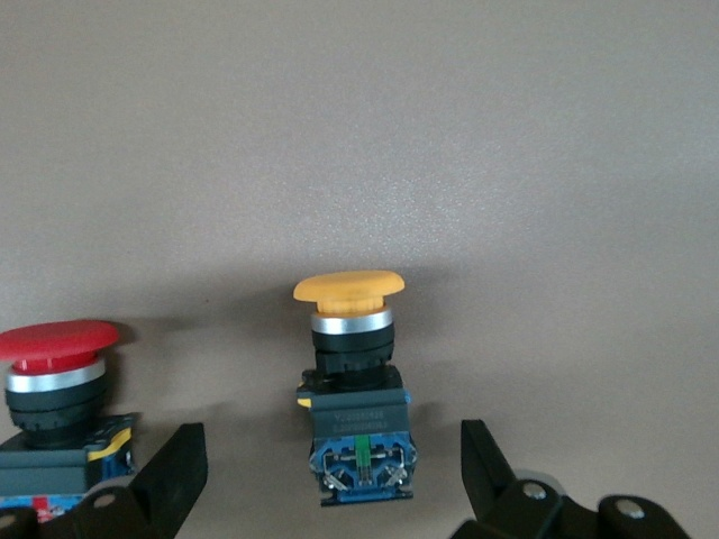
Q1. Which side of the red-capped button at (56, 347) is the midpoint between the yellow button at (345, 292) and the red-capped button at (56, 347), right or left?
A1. Right

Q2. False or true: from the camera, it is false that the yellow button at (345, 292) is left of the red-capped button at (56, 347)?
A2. True

